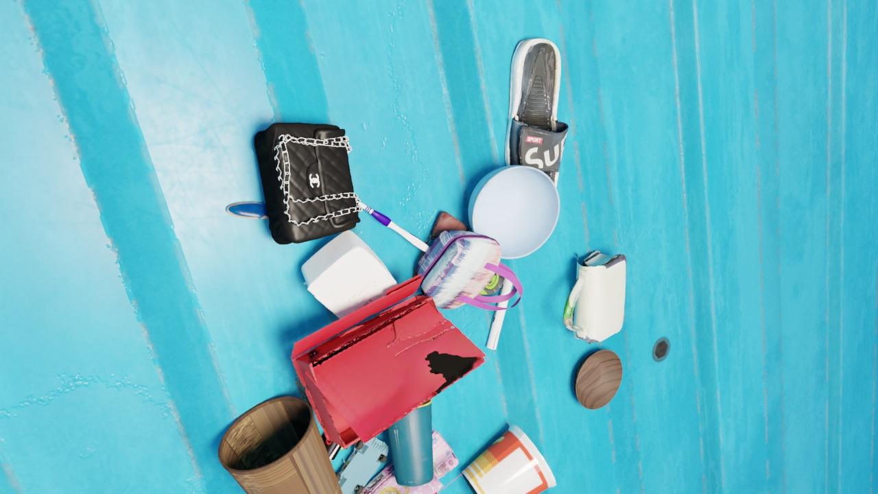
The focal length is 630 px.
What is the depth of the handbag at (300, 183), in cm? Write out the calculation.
Opposite edges: (295, 122), (316, 239)
Real size ~ 15.3 cm
Size in pixels = sqrt((316 - 295)**2 + (239 - 122)**2) = 119 px
Depth = focal length * real size / size in pixels = 630 * 15.3 / 119 = 81.0 cm
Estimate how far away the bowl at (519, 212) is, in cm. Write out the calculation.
Opposite edges: (512, 165), (512, 259)
Real size ~ 14.9 cm
Size in pixels = 259 - 165 = 94 px
Depth = focal length * real size / size in pixels = 630 * 14.9 / 94 = 99.9 cm
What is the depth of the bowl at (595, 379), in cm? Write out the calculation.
Opposite edges: (598, 350), (598, 408)
Real size ~ 11.2 cm
Size in pixels = 408 - 350 = 58 px
Depth = focal length * real size / size in pixels = 630 * 11.2 / 58 = 121.7 cm
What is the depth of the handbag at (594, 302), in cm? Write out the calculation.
Opposite edges: (601, 252), (588, 342)
Real size ~ 16.1 cm
Size in pixels = sqrt((601 - 588)**2 + (342 - 252)**2) = 91 px
Depth = focal length * real size / size in pixels = 630 * 16.1 / 91 = 111.5 cm
